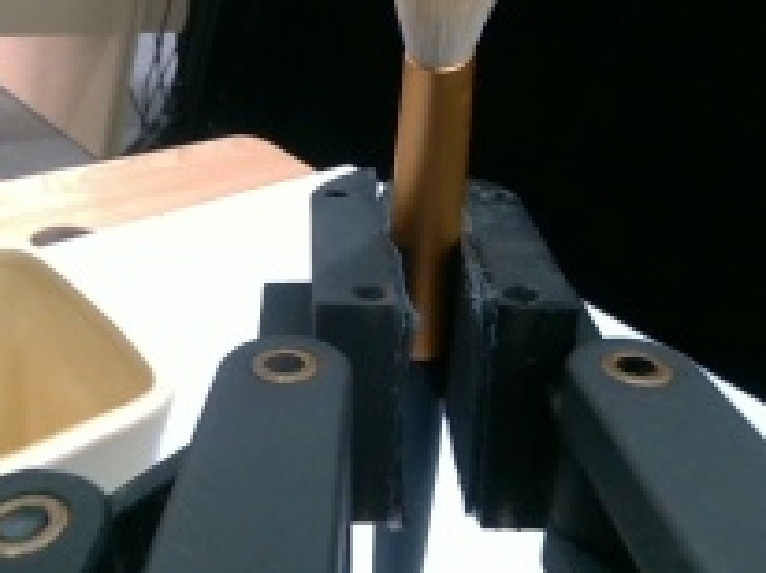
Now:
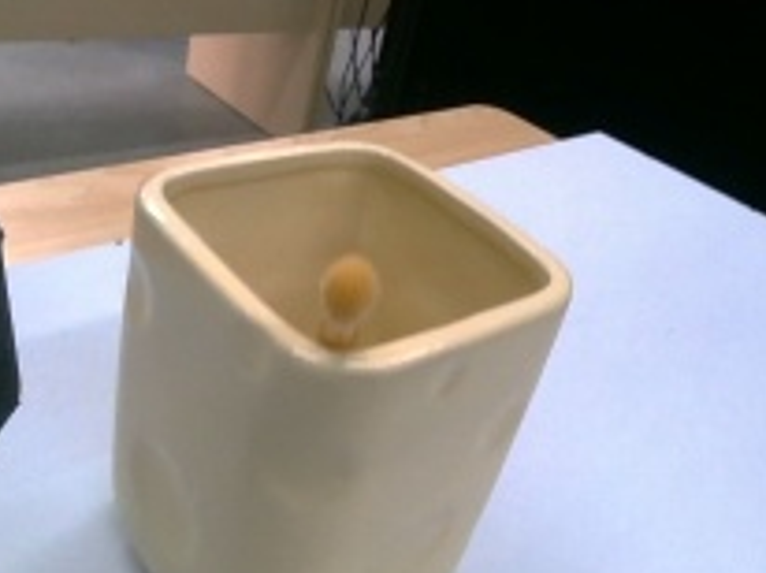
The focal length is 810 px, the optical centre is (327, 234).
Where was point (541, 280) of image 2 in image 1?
[149, 381]
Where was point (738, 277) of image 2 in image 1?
hidden
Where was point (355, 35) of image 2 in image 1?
[158, 38]
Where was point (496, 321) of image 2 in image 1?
[81, 439]
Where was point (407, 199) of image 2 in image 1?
[51, 295]
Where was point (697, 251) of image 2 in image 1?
hidden
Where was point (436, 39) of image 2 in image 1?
[233, 49]
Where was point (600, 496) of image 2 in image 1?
hidden
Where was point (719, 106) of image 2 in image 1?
[490, 122]
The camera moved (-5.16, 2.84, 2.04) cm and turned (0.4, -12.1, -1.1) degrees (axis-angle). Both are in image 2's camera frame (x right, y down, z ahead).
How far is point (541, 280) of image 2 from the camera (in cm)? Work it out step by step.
In image 1: (149, 381)
Lens distortion: small
Without the rotation = (149, 381) rotated by (-0.4, 12.1, 1.1) degrees = (320, 382)
Disparity in x = 320 - 541 = -221 px
Pixels from centre = 320 - 327 = -7 px
Depth = (focal length * move right - pixels from centre * move ahead) / disparity = (810 * (-5.16) - (-7) * 2.04) / (-221) = (-4179.6 - (-14.28)) / (-221) = -4165.32 / (-221) = 18.8 cm
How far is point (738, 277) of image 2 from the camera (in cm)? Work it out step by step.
In image 1: hidden, so can't triangulate
Estimated depth: about 44.4 cm
